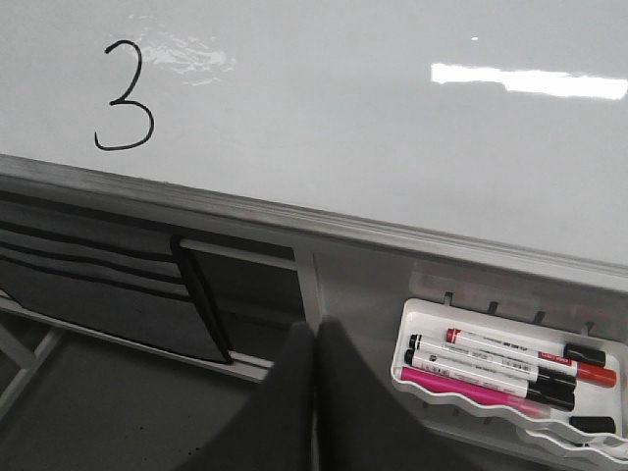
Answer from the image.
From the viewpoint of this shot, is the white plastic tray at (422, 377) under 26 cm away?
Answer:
No.
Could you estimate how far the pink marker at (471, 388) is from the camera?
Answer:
43.0 cm.
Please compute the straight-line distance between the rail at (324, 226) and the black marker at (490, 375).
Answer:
20.8 cm.
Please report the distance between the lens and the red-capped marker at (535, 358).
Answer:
43.7 cm.
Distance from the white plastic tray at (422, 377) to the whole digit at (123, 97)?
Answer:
35.2 cm.
